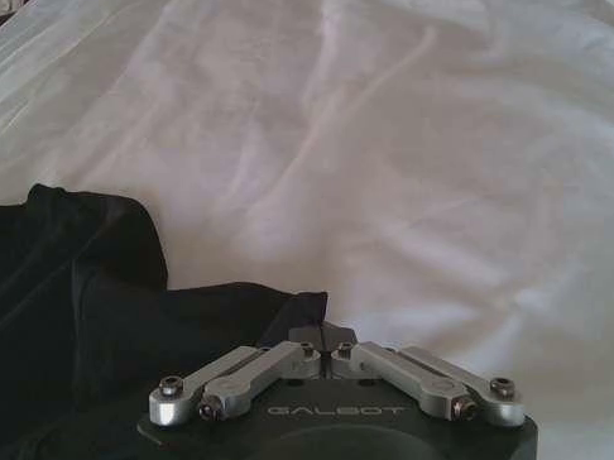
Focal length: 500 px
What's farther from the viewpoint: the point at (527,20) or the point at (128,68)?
point at (128,68)
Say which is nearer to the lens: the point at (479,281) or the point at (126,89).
point at (479,281)
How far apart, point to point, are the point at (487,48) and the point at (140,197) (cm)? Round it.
32
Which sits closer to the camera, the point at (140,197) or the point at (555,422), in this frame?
point at (555,422)
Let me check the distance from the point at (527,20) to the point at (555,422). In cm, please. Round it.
38
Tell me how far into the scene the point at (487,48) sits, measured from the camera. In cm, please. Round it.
42
